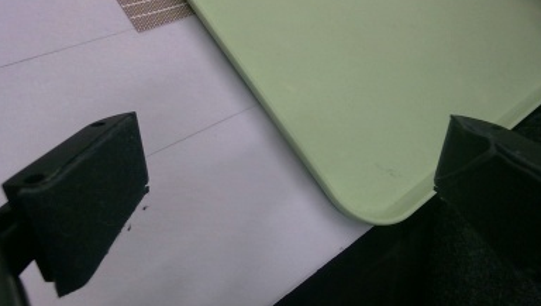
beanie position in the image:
beanie not visible
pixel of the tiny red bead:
not in the image
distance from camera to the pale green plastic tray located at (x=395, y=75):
240 mm
